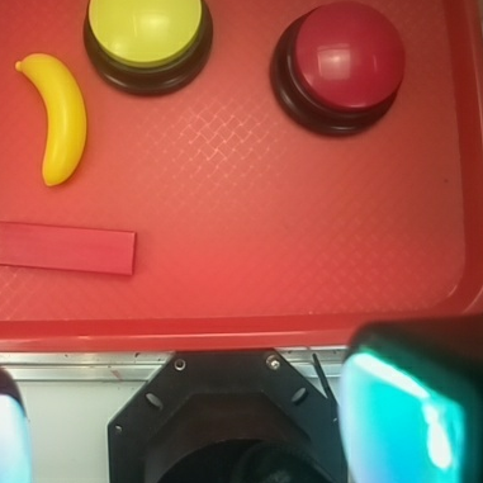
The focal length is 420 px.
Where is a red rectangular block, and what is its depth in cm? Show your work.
Location: (66, 249)
Opposite edges: (64, 270), (67, 227)
Size in the image = sqrt((67 - 64)^2 + (270 - 227)^2) = 43 px
True size ≈ 2.8 cm
Distance = focal length * true size / size in the image = 420 * 2.8 / 43 = 27.3 cm
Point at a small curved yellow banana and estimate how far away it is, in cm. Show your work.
Location: (60, 119)
Opposite edges: (42, 54), (72, 174)
Size in the image = sqrt((72 - 42)^2 + (174 - 54)^2) = 124 px
True size ≈ 8.4 cm
Distance = focal length * true size / size in the image = 420 * 8.4 / 124 = 28.5 cm
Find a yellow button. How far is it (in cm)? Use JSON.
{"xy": [143, 9], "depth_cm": 25.1}
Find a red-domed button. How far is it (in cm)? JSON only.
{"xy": [349, 55], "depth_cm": 25.6}
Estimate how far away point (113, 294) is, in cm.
28.3
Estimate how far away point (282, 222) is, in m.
0.287
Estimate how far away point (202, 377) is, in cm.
27.7
